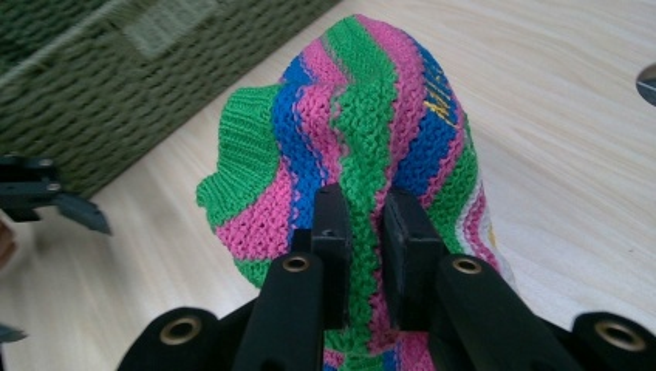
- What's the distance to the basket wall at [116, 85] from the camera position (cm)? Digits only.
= 29
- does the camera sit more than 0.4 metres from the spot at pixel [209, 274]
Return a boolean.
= False
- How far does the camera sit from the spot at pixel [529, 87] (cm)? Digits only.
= 26
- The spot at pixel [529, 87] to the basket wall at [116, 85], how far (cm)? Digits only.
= 35
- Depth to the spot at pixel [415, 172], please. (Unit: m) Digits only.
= 0.10
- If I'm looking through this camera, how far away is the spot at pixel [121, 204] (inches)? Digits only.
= 13
